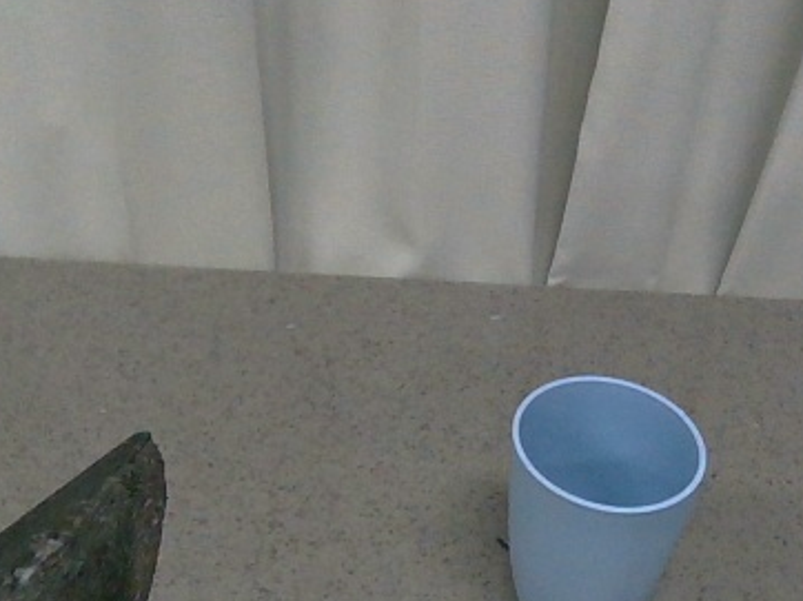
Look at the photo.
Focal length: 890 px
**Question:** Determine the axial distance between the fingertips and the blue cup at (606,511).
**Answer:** 163 mm

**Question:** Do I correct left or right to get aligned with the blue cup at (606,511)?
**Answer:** right

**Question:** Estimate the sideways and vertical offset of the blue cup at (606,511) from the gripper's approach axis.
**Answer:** 49 mm right, 161 mm down

